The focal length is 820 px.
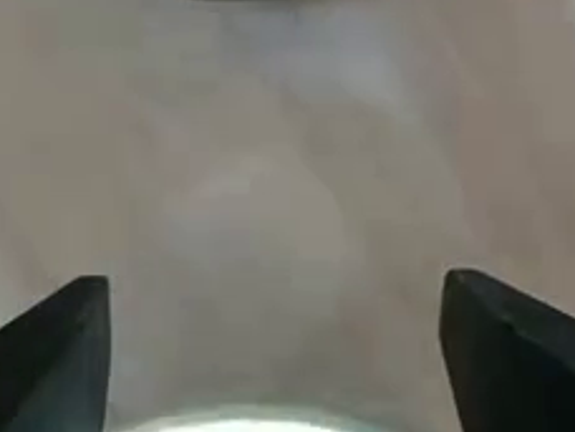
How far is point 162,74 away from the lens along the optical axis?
126mm

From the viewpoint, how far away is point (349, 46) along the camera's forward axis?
12.1 centimetres

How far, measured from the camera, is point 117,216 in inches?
5.23

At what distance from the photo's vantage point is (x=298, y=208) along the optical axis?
0.13 metres

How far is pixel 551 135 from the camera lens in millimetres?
120

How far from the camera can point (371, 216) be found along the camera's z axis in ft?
0.41

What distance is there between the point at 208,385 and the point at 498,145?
0.06 meters

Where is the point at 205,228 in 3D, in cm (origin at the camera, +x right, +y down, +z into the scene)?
(-1.3, 0.2, 13.1)

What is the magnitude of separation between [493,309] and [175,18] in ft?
0.21

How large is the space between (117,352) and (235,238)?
29 mm

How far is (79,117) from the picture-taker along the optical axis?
0.13 meters

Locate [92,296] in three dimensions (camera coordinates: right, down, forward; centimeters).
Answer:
(-2.3, 1.0, 9.6)

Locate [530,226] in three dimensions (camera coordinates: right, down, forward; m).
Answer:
(0.035, 0.001, 0.123)

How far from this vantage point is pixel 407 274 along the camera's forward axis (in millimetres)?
128

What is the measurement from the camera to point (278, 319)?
0.13 metres

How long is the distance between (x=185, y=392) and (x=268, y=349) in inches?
0.66

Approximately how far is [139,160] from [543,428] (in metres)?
0.07
